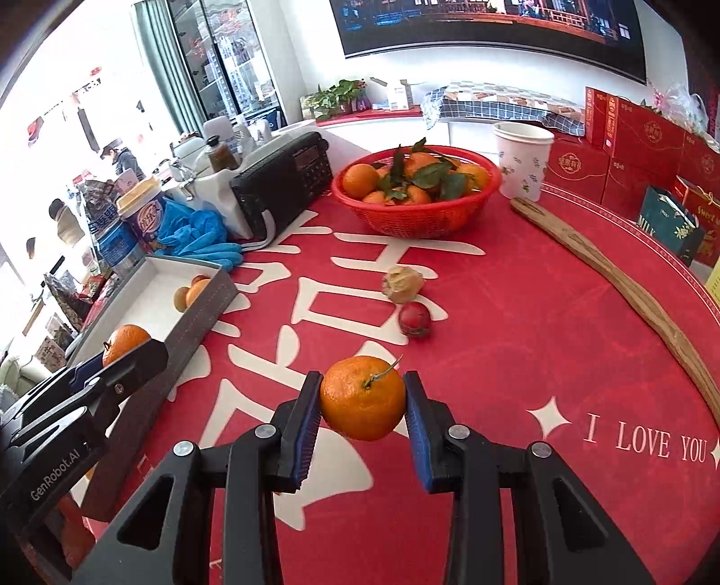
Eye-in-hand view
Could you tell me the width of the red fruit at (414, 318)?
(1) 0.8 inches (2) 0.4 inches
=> 1
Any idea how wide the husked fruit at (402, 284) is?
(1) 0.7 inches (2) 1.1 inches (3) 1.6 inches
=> 2
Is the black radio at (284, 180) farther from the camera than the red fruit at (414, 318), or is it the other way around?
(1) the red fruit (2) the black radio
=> 2
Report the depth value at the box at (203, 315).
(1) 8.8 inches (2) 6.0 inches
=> 1
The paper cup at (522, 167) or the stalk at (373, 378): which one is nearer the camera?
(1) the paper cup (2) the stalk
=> 2
